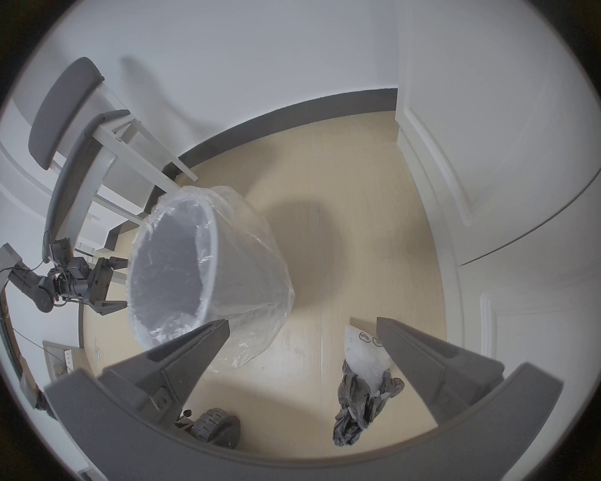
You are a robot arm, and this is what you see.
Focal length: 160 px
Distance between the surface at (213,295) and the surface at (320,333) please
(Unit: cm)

25.7cm.

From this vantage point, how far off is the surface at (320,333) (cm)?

31.1cm.

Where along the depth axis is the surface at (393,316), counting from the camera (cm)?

28.0cm.

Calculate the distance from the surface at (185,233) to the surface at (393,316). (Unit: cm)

41.9cm.

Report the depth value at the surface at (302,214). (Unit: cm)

41.8cm.

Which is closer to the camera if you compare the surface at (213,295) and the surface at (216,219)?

The surface at (213,295).

